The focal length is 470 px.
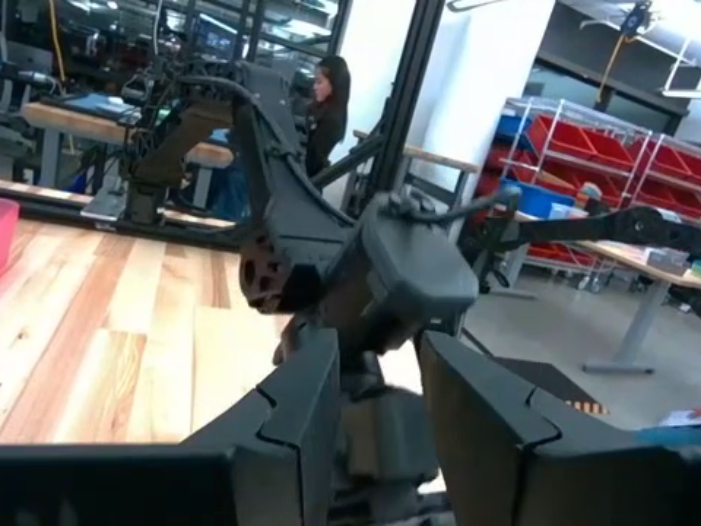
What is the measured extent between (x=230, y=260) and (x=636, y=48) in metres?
5.369

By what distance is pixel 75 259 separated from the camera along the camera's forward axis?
565 millimetres

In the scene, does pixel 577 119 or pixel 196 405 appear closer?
pixel 196 405

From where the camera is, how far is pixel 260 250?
308 mm

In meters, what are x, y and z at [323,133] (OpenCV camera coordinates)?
(-0.143, -0.670, 2.459)

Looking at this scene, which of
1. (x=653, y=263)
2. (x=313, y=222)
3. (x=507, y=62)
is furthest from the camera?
(x=507, y=62)

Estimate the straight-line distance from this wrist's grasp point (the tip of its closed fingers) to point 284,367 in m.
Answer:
0.033

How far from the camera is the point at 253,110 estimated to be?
1.237ft

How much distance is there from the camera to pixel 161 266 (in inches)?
24.28

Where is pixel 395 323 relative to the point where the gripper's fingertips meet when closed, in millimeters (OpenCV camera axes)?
(16, 11, 130)

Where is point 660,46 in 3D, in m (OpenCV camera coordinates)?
(2.962, -2.074, 4.597)

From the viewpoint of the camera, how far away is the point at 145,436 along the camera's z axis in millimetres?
328

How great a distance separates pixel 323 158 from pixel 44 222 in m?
1.874

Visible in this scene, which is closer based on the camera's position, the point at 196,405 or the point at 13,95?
the point at 196,405

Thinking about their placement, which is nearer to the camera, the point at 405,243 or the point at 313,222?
the point at 405,243

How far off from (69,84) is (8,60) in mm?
386

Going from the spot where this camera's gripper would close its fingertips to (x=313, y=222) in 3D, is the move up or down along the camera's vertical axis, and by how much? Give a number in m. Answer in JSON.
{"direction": "up", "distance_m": 0.048}

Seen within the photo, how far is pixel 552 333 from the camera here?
346.7cm

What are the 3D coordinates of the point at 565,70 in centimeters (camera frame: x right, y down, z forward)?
(208.7, -186.6, 465.1)

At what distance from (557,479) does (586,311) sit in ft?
15.441

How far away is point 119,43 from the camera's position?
11.494 ft

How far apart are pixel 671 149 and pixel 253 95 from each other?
5041 mm

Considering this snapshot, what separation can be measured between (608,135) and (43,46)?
15.071ft

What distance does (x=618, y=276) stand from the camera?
492.6 centimetres

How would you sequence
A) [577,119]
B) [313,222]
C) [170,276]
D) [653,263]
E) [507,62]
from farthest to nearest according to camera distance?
[577,119] → [507,62] → [653,263] → [170,276] → [313,222]

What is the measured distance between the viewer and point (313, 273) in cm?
28.6

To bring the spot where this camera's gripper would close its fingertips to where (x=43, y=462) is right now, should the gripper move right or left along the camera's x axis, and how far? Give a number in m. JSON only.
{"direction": "left", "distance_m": 0.030}
